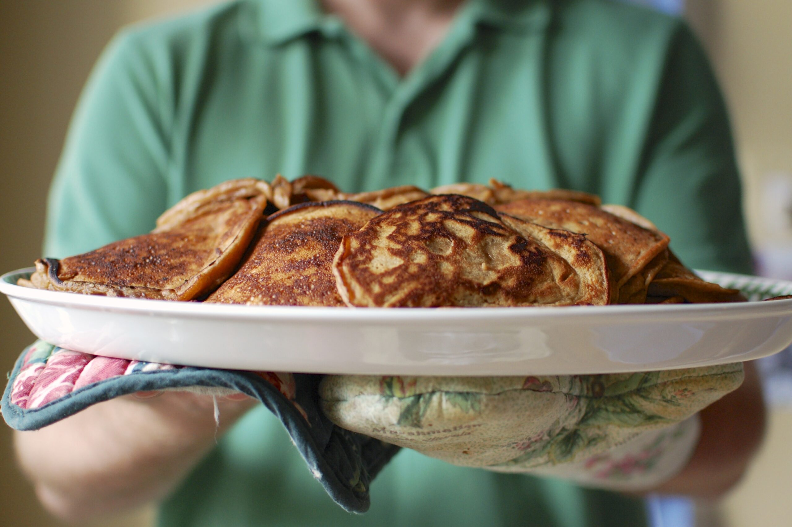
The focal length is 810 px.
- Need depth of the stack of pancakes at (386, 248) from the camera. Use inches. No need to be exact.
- Approximately 12 inches
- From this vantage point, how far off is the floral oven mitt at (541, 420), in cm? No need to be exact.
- Approximately 33 centimeters
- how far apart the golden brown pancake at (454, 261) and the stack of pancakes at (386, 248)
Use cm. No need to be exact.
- Approximately 3 centimeters
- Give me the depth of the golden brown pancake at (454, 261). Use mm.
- Approximately 306 millimeters
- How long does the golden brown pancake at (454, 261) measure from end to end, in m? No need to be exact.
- Approximately 0.10 meters
